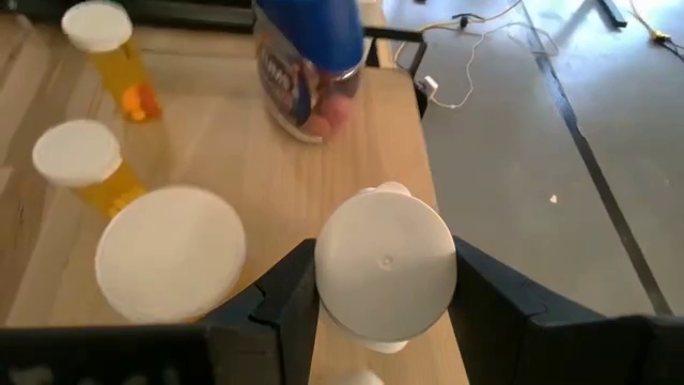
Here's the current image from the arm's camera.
Camera distance of the blue bottle at (310, 64)?
A: 16.2 cm B: 11.2 cm C: 23.4 cm
Answer: A
How far is the white bottle at (386, 263) from me, looking through this camera?
A: 18.4 cm B: 9.1 cm
Answer: B
Is the point at (314, 90) more in the foreground than the large white cap at (169, 253)?
A: No B: Yes
Answer: A
farther from camera: the point at (329, 265) or the point at (663, 200)?
A: the point at (663, 200) B: the point at (329, 265)
Answer: A
Now determine: the point at (623, 52) or the point at (52, 275), which is farther from the camera?
A: the point at (52, 275) B: the point at (623, 52)
Answer: B
What's the straight distance from the white bottle at (386, 263) over to the point at (52, 275)?
A: 34.0 cm B: 61.0 cm
Answer: A
What depth would a depth sensor at the camera report for the point at (616, 89)?
A: 102.9 cm B: 195.0 cm
Answer: B
